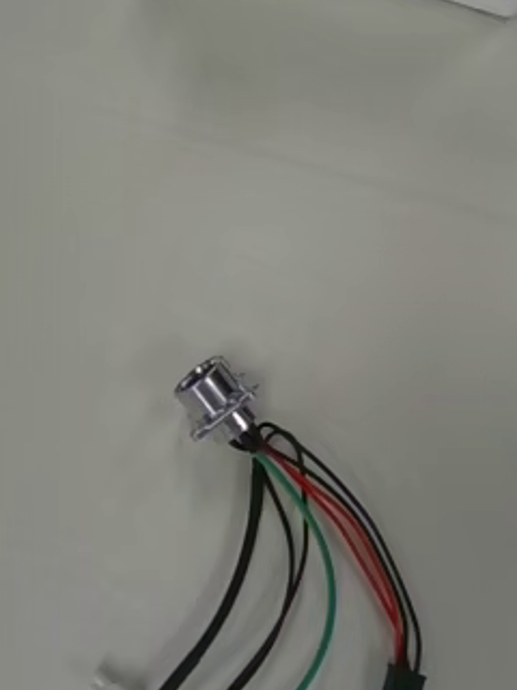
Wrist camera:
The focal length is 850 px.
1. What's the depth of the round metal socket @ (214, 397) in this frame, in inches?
About 15.2 inches from the camera.
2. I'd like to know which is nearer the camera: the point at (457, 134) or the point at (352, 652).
The nearer one is the point at (352, 652).
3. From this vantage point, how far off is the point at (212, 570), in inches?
I'd say 14.8 inches.
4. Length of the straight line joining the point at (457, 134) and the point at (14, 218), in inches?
Just about 9.5 inches.
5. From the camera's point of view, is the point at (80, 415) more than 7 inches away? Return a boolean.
true
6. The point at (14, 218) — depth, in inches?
Roughly 16.2 inches from the viewpoint.
